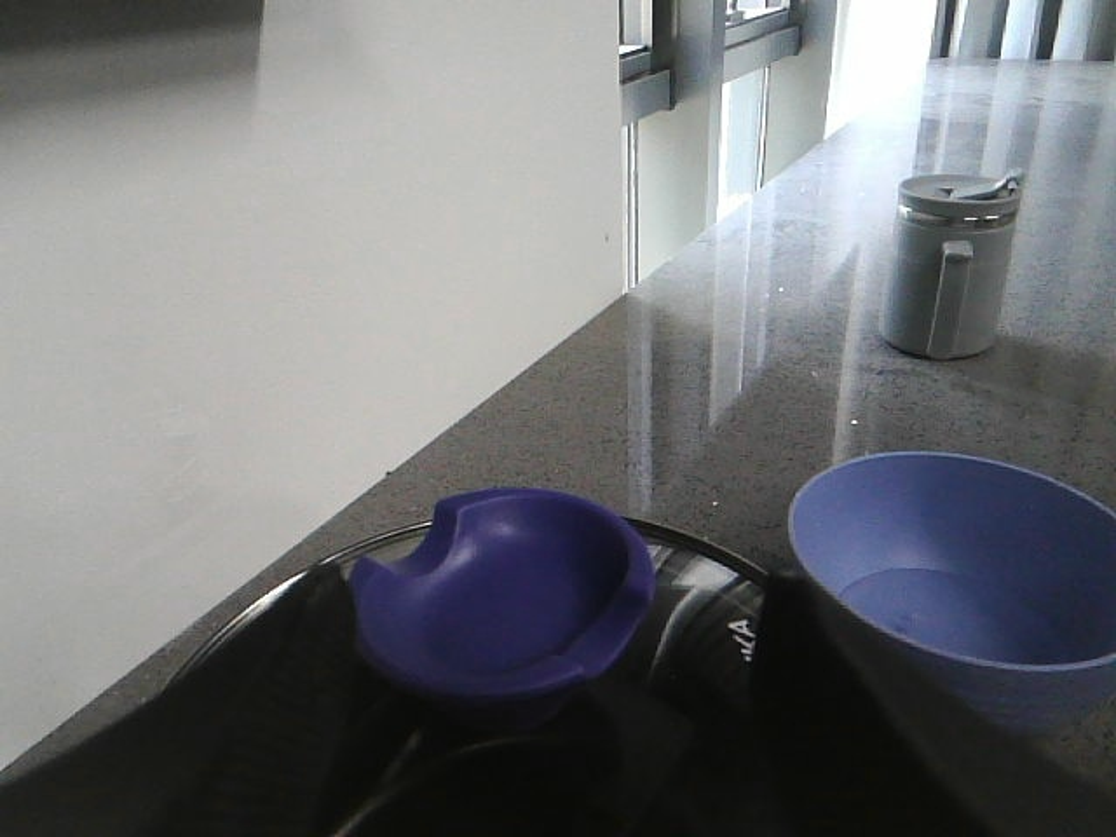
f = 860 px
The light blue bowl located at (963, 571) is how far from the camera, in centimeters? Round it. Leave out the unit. 43
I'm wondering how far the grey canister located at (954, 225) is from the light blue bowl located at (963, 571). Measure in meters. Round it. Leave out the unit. 0.29
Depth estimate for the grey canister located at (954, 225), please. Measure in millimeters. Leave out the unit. 623
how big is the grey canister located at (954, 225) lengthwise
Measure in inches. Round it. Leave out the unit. 6
